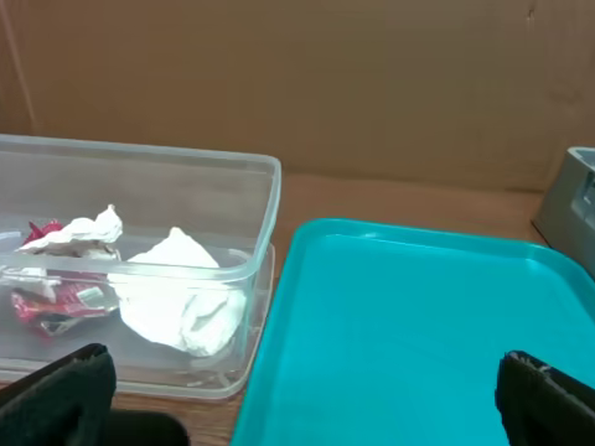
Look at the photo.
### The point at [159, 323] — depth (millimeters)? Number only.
283

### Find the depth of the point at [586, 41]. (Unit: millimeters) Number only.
493

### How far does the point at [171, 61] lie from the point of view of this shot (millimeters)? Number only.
545

